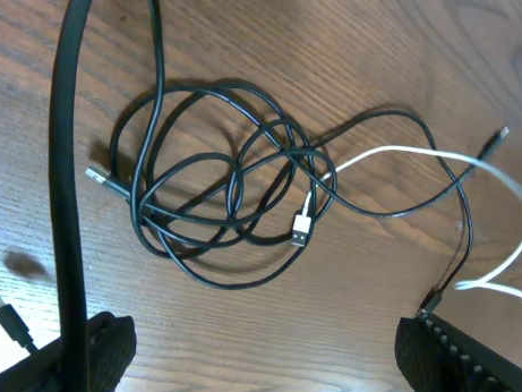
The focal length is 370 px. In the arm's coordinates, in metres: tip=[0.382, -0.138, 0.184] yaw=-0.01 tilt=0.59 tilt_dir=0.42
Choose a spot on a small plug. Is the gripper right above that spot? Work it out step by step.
Small plug: pixel (301, 226)
Going straight down, the gripper lands at: (123, 201)
Gap right in the picture ≈ 0.148 m
Gap up in the picture ≈ -0.038 m
Picture right, in the arm's axes = (cos(yaw), sin(yaw)) = (cos(-0.01), sin(-0.01)) = (1.000, -0.010)
Picture up, in the arm's axes = (-sin(yaw), cos(yaw)) = (0.010, 1.000)
Move = gap right * picture right + gap up * picture up = 0.148 * (1.000, -0.010) + (-0.038) * (0.010, 1.000) = (0.148, -0.039) m
Goal = tip + move = (0.382, -0.138) + (0.148, -0.039) = (0.530, -0.177) m
Length of the move = sqrt(0.148^2 + (-0.039)^2) = 0.153 m
Lined up (within 0.02 m)? 0.153 >= 0.02, so no
